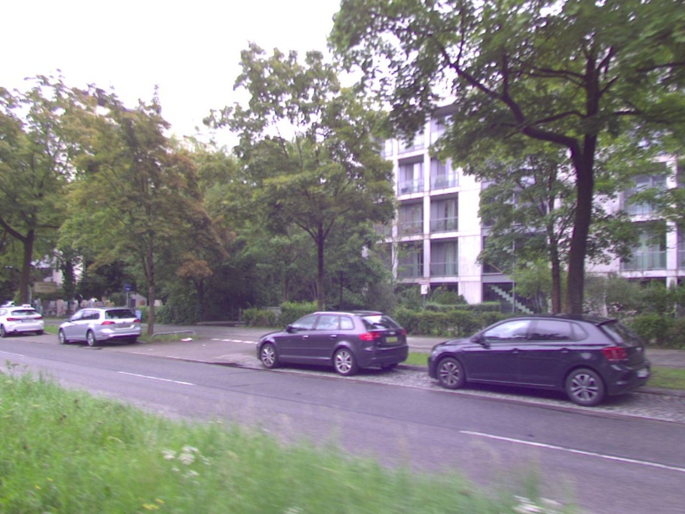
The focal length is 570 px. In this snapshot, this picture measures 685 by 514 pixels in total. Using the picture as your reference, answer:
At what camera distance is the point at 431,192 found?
41.5 meters

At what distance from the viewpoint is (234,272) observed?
34142 mm

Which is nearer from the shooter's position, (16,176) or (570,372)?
(570,372)

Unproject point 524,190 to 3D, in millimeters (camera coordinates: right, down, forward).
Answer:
(7642, -2708, 23949)

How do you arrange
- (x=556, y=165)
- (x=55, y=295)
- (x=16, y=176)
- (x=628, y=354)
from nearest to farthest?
(x=628, y=354) → (x=556, y=165) → (x=16, y=176) → (x=55, y=295)

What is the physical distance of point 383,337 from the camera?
12.6 m

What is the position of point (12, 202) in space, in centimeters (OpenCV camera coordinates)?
(-1914, -303, 3415)

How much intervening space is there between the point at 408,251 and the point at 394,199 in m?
25.7

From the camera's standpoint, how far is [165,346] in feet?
72.1

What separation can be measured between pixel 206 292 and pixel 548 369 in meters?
29.0

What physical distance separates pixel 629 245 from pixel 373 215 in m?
9.91

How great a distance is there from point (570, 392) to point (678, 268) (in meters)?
25.6

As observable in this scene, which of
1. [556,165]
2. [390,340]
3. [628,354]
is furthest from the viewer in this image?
[556,165]

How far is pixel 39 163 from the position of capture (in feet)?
117

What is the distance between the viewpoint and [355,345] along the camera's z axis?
1240 centimetres

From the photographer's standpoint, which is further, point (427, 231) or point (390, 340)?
point (427, 231)

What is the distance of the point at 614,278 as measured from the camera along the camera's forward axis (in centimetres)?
2668

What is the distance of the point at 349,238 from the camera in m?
33.4

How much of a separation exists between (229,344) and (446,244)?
23276mm

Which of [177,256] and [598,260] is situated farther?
[177,256]

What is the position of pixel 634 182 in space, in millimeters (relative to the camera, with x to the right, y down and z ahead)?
(9282, -2290, 18024)

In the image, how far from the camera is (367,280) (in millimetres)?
32944

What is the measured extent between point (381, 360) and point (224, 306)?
26514mm
